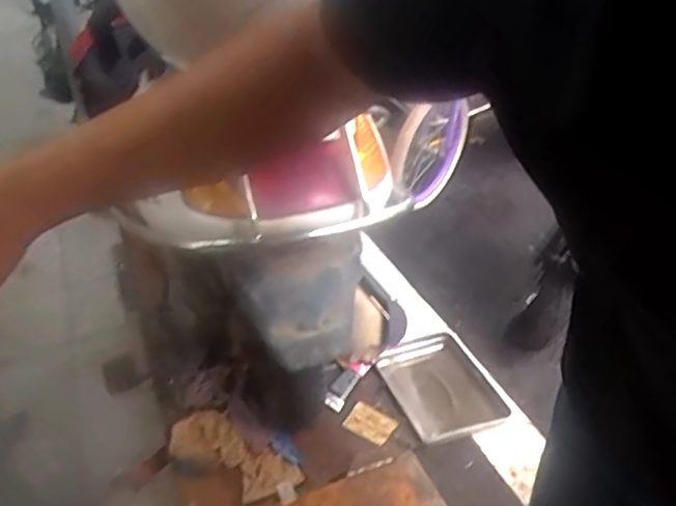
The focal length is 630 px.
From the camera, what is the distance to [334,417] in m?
1.358

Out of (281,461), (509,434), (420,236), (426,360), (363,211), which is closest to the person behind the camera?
(363,211)

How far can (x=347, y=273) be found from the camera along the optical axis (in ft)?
3.414

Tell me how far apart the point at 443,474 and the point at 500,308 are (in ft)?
2.078

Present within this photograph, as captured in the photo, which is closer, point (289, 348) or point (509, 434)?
point (289, 348)

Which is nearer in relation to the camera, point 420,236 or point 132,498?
point 132,498

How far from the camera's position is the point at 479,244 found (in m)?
2.214

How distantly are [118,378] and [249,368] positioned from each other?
15.17 inches

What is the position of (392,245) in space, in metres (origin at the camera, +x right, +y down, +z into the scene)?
(0.192, -0.027, 2.231)

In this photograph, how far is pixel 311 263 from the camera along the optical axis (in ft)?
3.335

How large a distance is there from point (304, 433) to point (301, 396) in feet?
0.256

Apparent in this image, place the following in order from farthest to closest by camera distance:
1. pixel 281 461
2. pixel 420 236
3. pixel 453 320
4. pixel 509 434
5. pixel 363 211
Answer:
pixel 420 236 > pixel 453 320 > pixel 509 434 > pixel 281 461 > pixel 363 211

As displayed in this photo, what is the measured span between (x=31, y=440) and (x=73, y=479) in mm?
129

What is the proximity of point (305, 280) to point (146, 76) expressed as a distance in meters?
0.498

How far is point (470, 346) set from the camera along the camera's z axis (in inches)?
71.22

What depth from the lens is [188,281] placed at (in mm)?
1226

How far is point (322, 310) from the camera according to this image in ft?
3.404

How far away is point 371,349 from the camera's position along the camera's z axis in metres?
1.243

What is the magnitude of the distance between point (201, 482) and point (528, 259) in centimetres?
124.6

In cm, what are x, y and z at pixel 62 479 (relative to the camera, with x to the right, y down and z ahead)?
(-60.9, 50.1, 140.1)

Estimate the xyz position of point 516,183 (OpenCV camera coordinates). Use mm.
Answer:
(684, -267, 2419)

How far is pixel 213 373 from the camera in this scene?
4.663 ft
